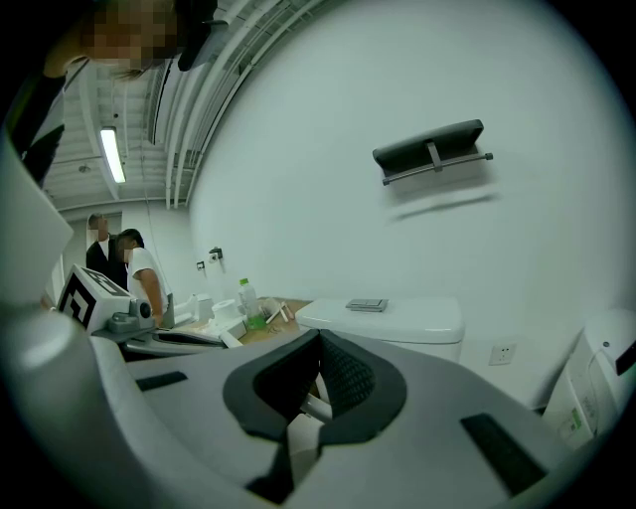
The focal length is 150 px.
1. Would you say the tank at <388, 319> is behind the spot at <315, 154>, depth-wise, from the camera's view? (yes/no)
no
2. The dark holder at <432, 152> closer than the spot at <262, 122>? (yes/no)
yes
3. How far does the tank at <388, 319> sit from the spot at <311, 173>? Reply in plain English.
Somewhere around 57.3 cm.
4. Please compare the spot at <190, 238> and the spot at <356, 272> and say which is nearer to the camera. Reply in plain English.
Pretty sure it's the spot at <356, 272>.
